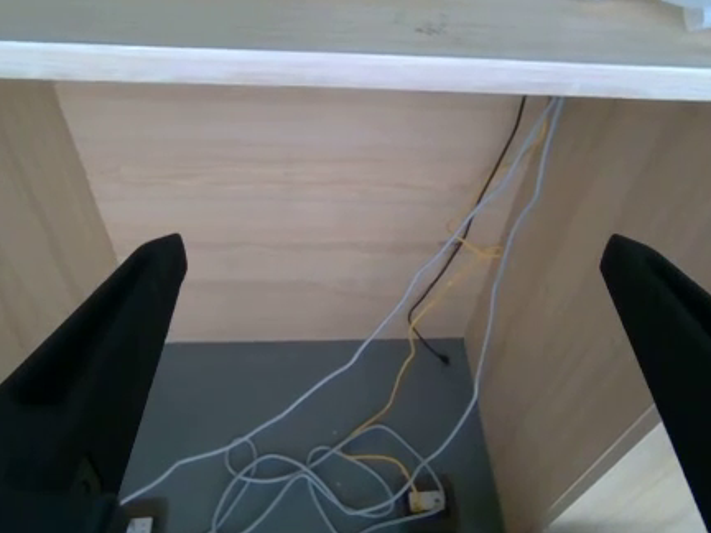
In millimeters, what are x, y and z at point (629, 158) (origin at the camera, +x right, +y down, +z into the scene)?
(342, -134, 684)

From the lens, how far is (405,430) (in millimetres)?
1181

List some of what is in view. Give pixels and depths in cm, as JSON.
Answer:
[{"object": "counter", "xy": [326, 50], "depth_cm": 25.5}]

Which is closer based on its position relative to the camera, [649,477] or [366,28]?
[366,28]

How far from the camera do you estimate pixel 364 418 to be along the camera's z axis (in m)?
1.192

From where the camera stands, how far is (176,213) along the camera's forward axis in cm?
100.1

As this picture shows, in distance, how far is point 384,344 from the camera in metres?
1.303

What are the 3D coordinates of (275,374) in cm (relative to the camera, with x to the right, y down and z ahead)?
(-17.7, 24.5, 124.8)

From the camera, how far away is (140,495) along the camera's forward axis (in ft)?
3.517

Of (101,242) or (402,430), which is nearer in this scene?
(101,242)

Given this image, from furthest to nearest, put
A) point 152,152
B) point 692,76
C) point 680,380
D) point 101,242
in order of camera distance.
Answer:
point 101,242
point 152,152
point 692,76
point 680,380

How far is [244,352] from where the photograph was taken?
4.195ft

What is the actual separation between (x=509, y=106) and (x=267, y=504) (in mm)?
856

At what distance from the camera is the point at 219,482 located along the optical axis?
1096 mm

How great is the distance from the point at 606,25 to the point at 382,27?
12.5 cm

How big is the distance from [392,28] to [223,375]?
1.073 meters

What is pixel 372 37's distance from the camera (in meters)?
0.272

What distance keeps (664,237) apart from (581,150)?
0.714 feet
